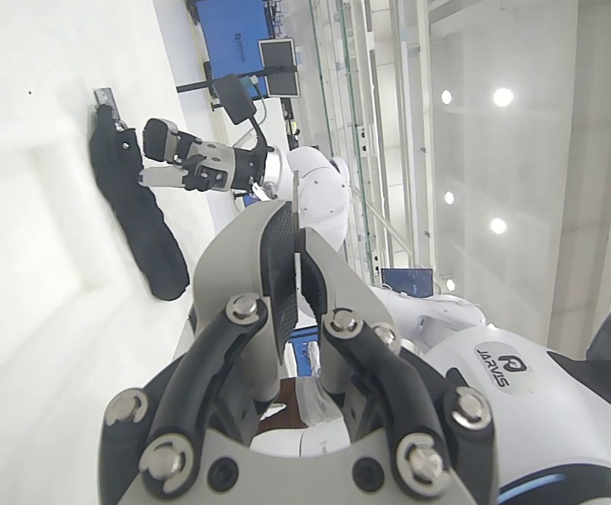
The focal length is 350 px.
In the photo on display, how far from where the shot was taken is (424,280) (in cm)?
425.6

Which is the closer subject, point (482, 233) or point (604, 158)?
point (604, 158)

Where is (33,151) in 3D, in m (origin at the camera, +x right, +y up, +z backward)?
(-0.230, 0.084, -0.270)

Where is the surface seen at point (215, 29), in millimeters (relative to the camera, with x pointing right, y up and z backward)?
(-1079, 2688, -3904)

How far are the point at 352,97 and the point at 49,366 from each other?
5.897 meters

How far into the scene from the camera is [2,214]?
0.228 metres

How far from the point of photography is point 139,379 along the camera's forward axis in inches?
15.66

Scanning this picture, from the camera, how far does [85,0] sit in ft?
1.271

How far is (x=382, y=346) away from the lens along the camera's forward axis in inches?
3.30

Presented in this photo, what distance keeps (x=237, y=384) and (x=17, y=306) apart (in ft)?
0.773

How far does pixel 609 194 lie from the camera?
4206 millimetres

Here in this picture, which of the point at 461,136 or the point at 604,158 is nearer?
the point at 604,158

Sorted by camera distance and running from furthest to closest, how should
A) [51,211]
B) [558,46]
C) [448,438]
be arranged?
[558,46] → [51,211] → [448,438]

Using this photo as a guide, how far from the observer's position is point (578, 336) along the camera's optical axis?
4948 mm

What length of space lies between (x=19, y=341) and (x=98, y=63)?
0.353 metres

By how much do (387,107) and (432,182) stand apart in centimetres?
138.7

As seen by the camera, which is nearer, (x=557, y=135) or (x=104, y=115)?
(x=104, y=115)

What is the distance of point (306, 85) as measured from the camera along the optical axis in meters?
5.377

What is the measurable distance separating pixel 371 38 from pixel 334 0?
30.89 inches

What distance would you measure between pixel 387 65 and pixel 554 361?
5.663m

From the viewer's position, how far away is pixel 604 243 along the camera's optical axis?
443.1cm

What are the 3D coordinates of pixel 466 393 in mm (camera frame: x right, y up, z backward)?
(35, -30, -77)

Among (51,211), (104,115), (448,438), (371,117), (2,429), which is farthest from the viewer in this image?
(371,117)
